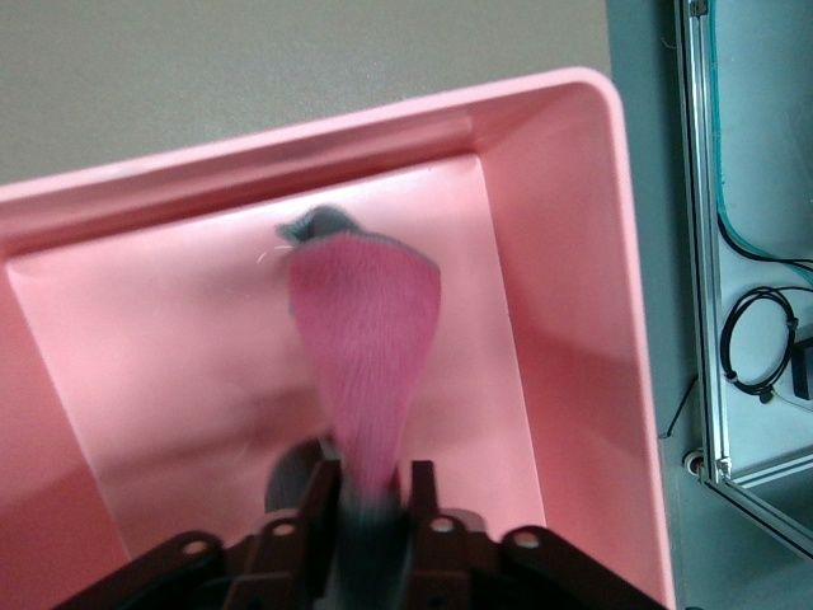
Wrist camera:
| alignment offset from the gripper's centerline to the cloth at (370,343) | Left 0 cm and up 5 cm. |
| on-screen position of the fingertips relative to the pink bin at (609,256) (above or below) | Below. |
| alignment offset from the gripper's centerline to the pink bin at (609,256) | Right 8 cm and up 8 cm. |
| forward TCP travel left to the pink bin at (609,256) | 1 cm. |
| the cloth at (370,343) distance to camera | 15 cm. |
